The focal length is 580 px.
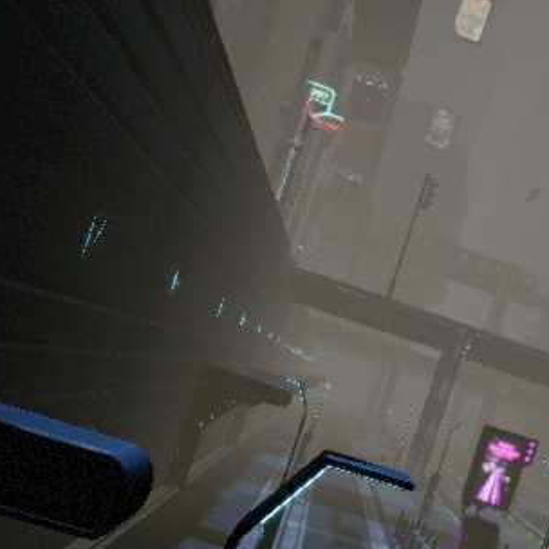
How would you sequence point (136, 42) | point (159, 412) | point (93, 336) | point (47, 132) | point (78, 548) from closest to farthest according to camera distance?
point (47, 132)
point (136, 42)
point (93, 336)
point (78, 548)
point (159, 412)

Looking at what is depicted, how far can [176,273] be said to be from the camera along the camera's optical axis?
57.3 feet

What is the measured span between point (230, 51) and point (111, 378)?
1772 inches

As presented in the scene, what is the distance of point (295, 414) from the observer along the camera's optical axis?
223 feet

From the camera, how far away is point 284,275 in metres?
38.4

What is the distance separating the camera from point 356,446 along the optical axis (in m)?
53.3

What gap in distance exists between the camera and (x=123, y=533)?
16152 millimetres

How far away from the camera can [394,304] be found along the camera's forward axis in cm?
4060

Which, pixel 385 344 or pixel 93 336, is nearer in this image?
pixel 93 336

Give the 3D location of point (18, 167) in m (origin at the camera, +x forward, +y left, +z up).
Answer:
(9.39, 3.46, 1.37)

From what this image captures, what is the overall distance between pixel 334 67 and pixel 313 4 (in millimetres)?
18896

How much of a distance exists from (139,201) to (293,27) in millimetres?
64151

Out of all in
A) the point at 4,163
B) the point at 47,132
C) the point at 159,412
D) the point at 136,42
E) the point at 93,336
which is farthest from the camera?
the point at 159,412

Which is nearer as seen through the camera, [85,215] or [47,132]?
[47,132]

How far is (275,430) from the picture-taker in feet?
157

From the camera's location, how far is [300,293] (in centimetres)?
4073

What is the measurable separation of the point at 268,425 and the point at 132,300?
37.4 meters

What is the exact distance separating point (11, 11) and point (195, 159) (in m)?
7.94

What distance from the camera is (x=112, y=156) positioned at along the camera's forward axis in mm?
11519

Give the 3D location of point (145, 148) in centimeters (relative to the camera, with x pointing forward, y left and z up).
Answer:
(1294, 243, 234)

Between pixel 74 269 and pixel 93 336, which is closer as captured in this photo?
pixel 74 269

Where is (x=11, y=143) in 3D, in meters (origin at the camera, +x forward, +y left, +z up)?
(9.12, 3.43, 1.63)

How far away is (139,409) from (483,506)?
13912 millimetres
